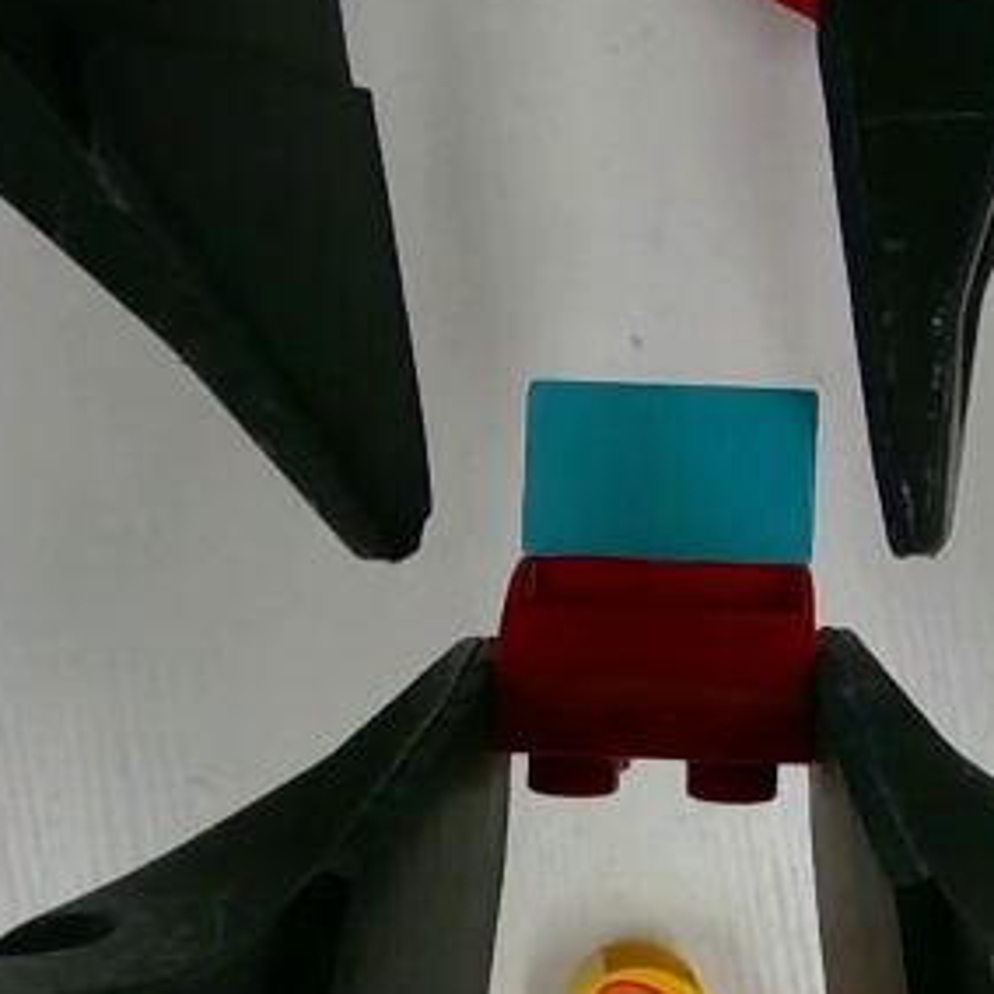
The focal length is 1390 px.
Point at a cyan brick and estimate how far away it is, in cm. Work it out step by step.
Location: (673, 470)
Edges: (527, 468), (814, 477)
Span in the image = √((814 - 527)² + (477 - 468)²) = 287 px
Physical span ≈ 3.1 cm
Depth = focal length × physical span / span in the image = 1390 × 3.1 / 287 = 15.0 cm
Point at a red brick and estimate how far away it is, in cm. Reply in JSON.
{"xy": [656, 663], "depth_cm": 13.4}
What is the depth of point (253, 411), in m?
0.14
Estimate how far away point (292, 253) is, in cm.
14.6
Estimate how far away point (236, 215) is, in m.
0.14
